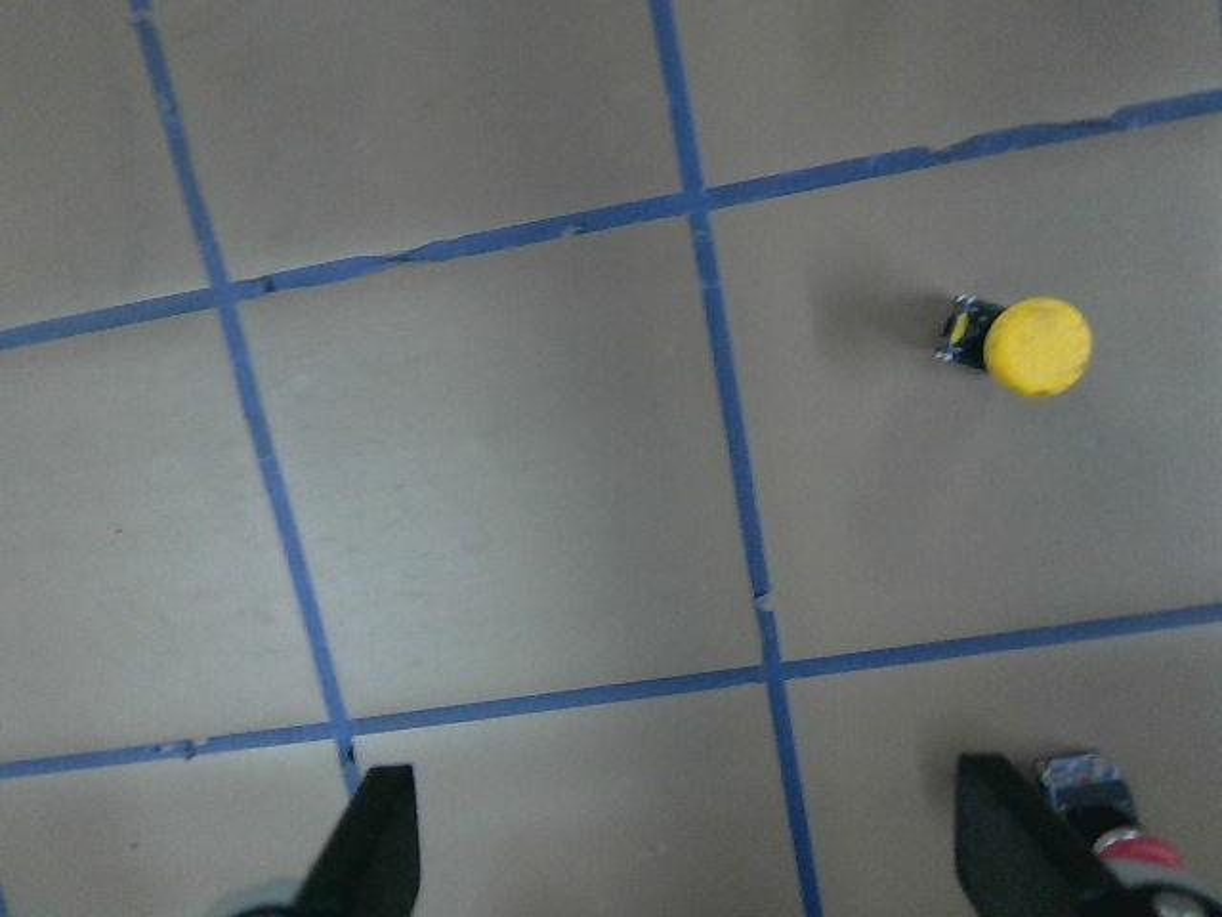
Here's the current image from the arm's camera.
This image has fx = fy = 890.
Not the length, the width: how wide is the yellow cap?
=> 3.8cm.
